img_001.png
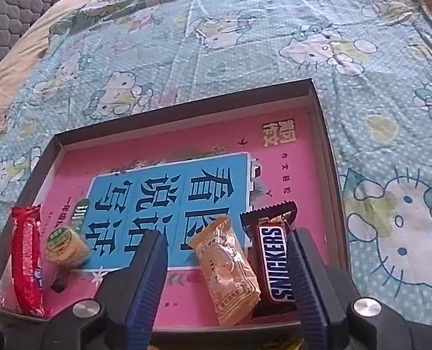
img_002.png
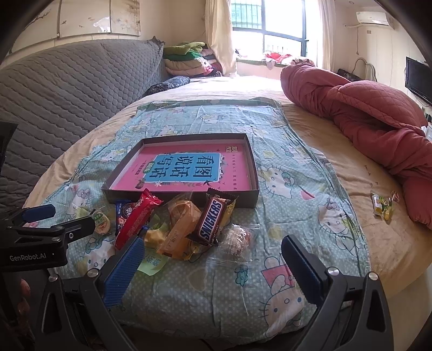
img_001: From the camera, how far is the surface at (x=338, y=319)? Approx. 7.5 cm.
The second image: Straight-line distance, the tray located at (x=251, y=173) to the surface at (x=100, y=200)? Approx. 32.6 cm.
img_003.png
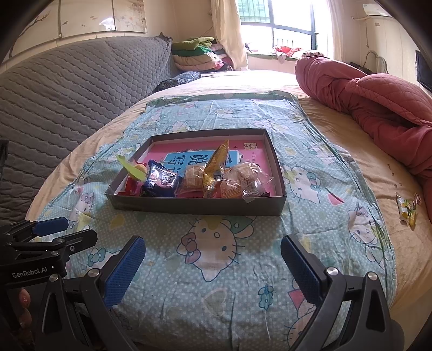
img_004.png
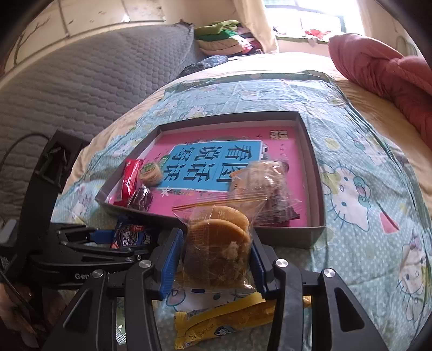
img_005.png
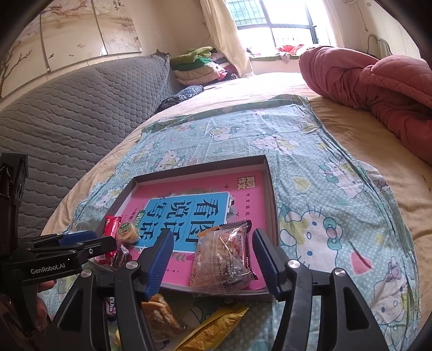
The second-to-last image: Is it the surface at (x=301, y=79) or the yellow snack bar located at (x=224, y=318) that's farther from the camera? The surface at (x=301, y=79).
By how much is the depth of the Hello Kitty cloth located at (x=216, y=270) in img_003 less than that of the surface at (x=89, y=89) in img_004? 31.2 cm.
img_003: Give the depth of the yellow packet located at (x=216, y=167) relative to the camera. Approx. 24.7 cm.
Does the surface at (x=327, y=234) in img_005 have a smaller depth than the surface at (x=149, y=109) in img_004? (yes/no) Yes.
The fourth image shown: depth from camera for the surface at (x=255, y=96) Approx. 39.9 cm.
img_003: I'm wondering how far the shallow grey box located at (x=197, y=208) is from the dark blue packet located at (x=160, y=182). Approx. 6.9 cm.
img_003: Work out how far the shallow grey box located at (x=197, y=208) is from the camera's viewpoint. Approx. 23.8 cm.
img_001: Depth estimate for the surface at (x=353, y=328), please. Approx. 7.5 cm.
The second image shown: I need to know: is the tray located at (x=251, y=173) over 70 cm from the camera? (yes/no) No.
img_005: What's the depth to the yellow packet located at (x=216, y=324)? Approx. 11.1 cm.
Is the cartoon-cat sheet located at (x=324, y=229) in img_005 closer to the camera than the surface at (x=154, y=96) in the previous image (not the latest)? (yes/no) Yes.
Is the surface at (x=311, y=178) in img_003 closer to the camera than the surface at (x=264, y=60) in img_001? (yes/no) Yes.
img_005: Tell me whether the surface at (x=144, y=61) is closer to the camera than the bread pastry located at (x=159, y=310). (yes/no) No.
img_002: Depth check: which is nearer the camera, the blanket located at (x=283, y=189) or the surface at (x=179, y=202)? The surface at (x=179, y=202).
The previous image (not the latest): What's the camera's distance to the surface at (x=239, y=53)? Approx. 129.0 cm.
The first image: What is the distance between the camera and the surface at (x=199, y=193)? Approx. 31.1 cm.
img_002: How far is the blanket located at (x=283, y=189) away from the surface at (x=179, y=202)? Approx. 20.0 cm.
